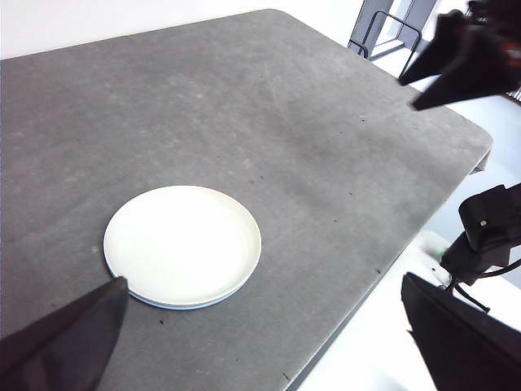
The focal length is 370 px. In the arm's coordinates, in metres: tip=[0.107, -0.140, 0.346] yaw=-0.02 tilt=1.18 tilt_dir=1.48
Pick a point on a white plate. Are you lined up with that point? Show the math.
White plate: pixel (183, 243)
Spot straight below the gripper: below the image
Offset right in the image ≈ -0.065 m
Offset up in the image ≈ 0.262 m
Image right, in the arm's axes = (cos(yaw), sin(yaw)) = (cos(-0.02), sin(-0.02)) = (1.000, -0.020)
Image up, in the arm's axes = (-sin(yaw), cos(yaw)) = (0.020, 1.000)
Move = offset right × image right + offset up × image up = -0.065 × (1.000, -0.020) + 0.262 × (0.020, 1.000) = (-0.060, 0.263) m
Goal = tip + move = (0.107, -0.140) + (-0.060, 0.263) = (0.047, 0.123) m
Length of the move = √((-0.060)² + 0.263²) = 0.270 m
Lined up (within 0.02 m)? 0.270 ≥ 0.02, so no
